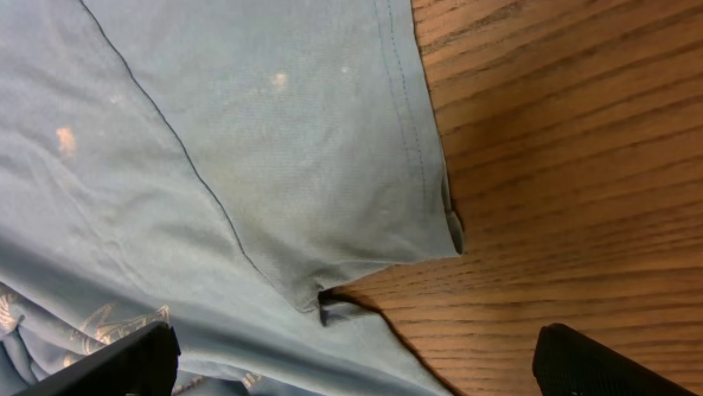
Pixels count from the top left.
the spot at <198, 254> depth value: 22.1cm
depth to the spot at <52, 384>: 6.3cm
the spot at <532, 36> camera depth: 15.0cm
camera depth of the spot at <702, 36>: 13.6cm
estimated depth of the spot at <107, 315>: 25.4cm
sensor-to-spot at <197, 270> distance: 22.4cm
camera range to the spot at <323, 75>: 17.7cm
distance the spot at <198, 254> to the spot at <107, 315>: 9.4cm
